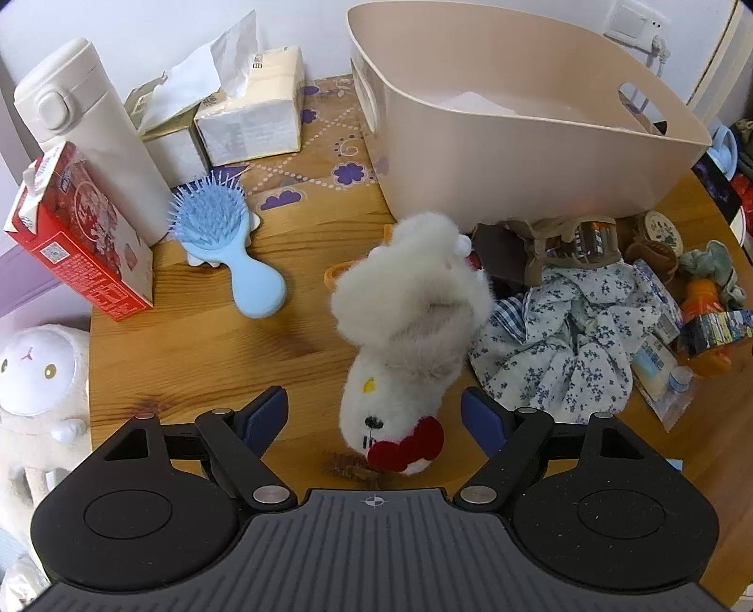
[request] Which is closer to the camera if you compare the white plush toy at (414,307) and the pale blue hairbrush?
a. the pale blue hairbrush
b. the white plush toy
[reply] b.
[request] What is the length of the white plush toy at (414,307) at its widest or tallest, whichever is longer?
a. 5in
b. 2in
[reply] a.
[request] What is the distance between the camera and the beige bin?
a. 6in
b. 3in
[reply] a.
